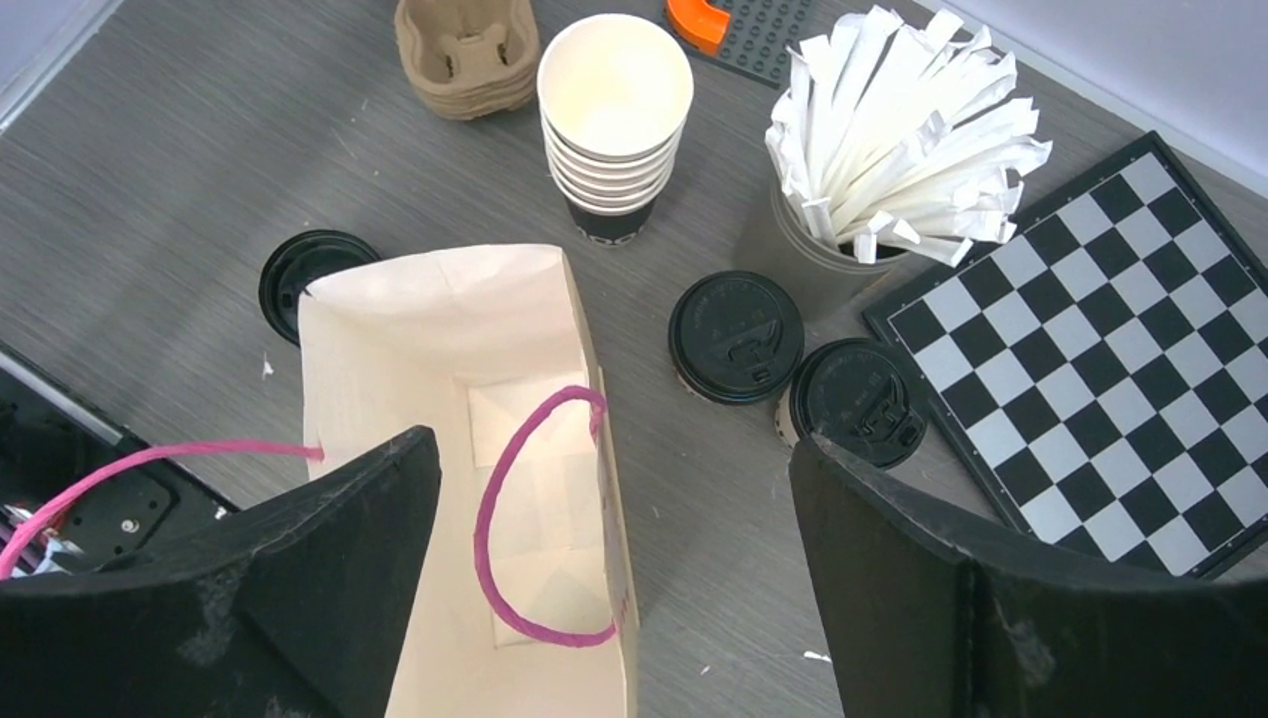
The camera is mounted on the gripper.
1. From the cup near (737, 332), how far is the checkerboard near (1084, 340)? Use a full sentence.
Measured point to point, the cup near (737, 332) and the checkerboard near (1084, 340) are 323 millimeters apart.
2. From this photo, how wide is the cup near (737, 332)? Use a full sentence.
The estimated width of the cup near (737, 332) is 87 millimeters.
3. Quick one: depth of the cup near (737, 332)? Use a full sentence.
Along the camera's viewing axis, the cup near (737, 332) is 423 millimeters out.
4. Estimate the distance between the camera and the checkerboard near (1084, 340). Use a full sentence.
Along the camera's viewing axis, the checkerboard near (1084, 340) is 528 millimeters out.
